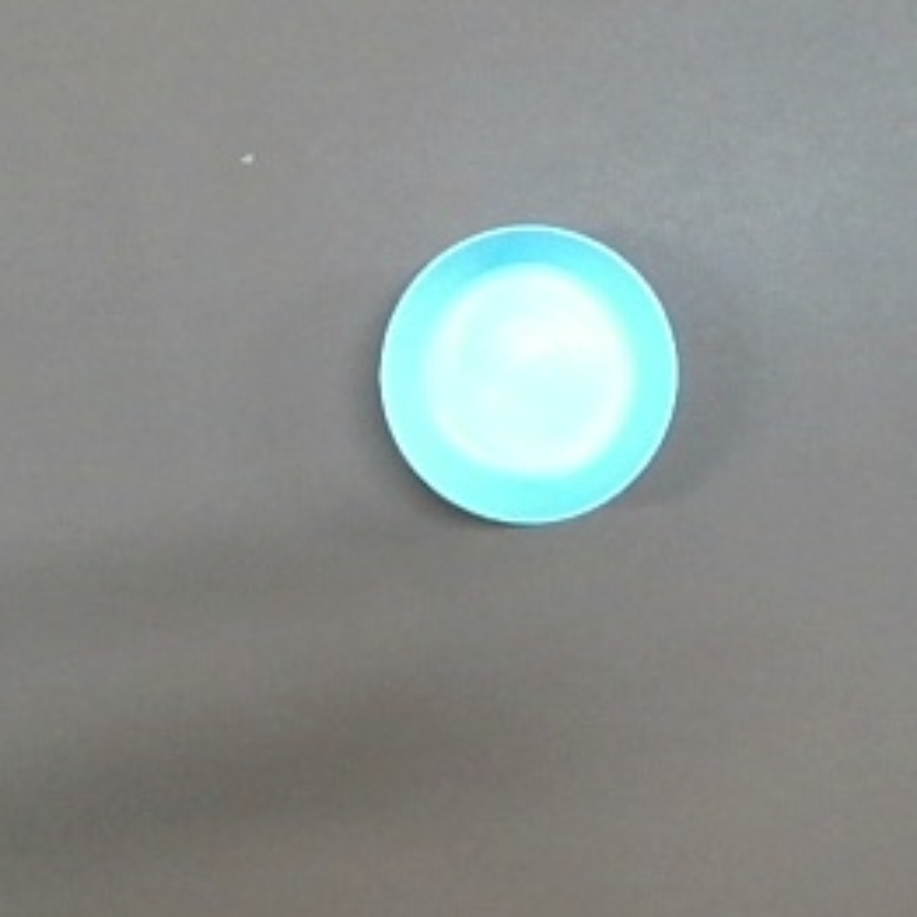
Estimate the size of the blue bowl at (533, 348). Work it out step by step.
Real size ≈ 12.4 cm
Edge pixels: (423, 479), (631, 271)
Size in pixels = √((631 − 423)² + (479 − 271)²) = 294 px
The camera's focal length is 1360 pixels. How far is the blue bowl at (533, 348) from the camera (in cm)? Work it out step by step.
Depth = focal length × real size ÷ size in pixels = 1360 × 12.4 ÷ 294 = 57.4 cm
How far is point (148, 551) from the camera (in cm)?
60.2
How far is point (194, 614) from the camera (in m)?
0.605
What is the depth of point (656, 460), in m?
0.592
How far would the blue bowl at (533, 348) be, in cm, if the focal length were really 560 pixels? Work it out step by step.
Depth = focal length × real size ÷ size in pixels = 560 × 12.4 ÷ 294 = 23.6 cm
